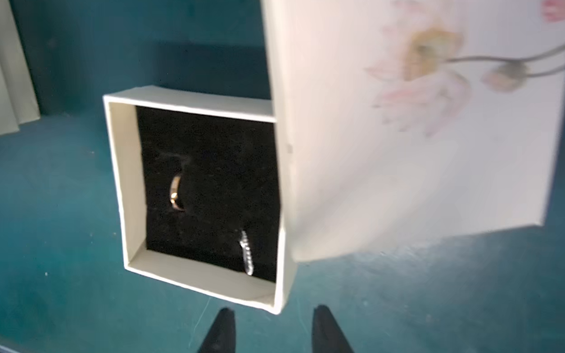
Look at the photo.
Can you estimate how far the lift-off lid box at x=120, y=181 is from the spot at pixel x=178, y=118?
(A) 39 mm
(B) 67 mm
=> (A)
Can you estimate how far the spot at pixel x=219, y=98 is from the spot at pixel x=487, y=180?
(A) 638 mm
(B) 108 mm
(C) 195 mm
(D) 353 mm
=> (B)
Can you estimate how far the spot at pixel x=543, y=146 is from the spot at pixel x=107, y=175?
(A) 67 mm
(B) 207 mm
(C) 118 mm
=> (B)
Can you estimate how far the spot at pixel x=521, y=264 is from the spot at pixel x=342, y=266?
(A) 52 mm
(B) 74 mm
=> (B)
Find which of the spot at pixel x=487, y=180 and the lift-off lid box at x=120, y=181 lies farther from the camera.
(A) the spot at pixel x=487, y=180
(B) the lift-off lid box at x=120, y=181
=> (B)
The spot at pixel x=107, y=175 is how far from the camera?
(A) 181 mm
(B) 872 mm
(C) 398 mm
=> (A)
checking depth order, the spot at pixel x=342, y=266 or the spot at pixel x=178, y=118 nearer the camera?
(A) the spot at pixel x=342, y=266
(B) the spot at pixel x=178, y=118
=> (B)
